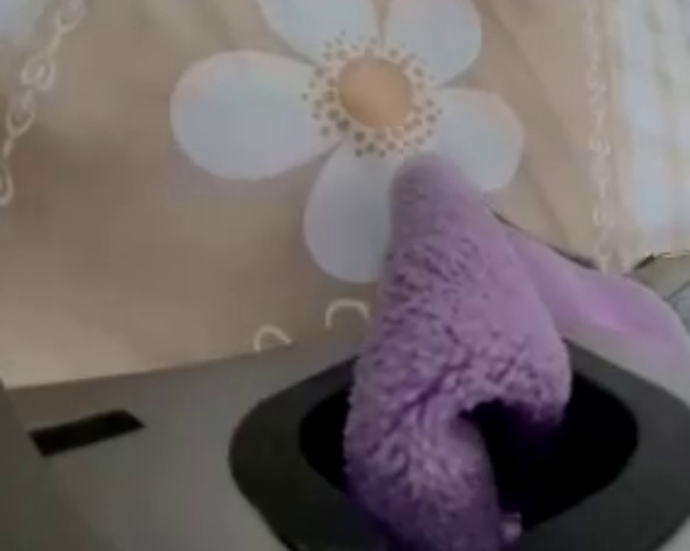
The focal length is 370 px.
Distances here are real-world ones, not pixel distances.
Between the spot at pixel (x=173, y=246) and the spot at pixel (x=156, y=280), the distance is 15 mm.
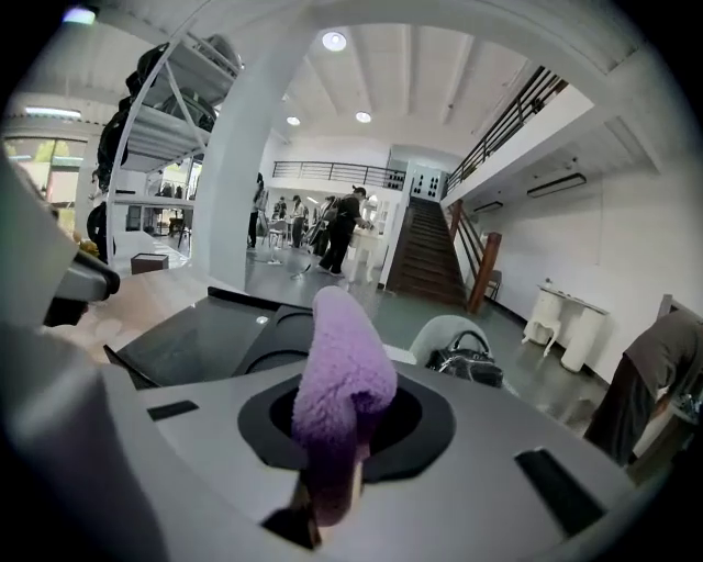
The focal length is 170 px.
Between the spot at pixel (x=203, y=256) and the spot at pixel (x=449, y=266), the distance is 3415 mm.
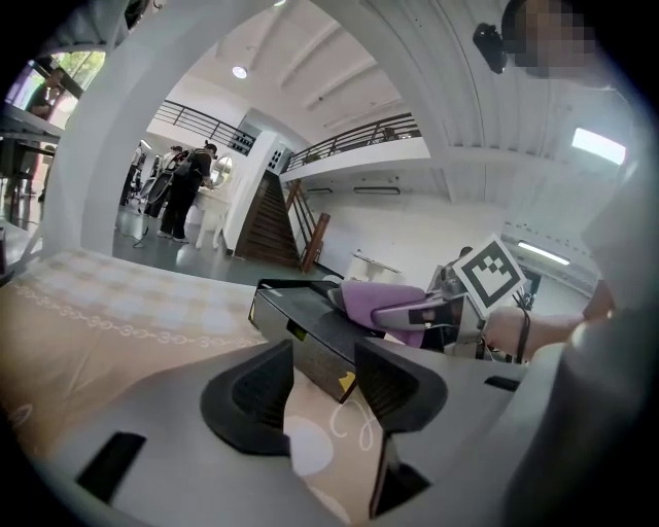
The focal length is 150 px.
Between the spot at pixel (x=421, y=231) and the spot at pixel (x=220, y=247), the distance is 3548 mm.
